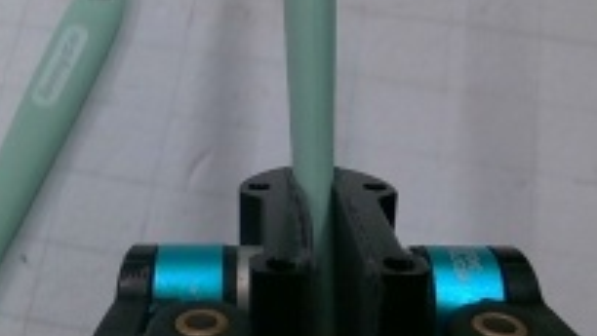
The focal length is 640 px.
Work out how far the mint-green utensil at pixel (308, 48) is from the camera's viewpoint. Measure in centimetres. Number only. 9.1
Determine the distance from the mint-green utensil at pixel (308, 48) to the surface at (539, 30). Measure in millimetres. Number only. 112
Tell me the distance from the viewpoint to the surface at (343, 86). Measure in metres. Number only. 0.172
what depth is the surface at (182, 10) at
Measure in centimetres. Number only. 17.7
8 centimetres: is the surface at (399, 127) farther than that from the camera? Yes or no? Yes.
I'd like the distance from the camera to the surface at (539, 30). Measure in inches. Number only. 7.1
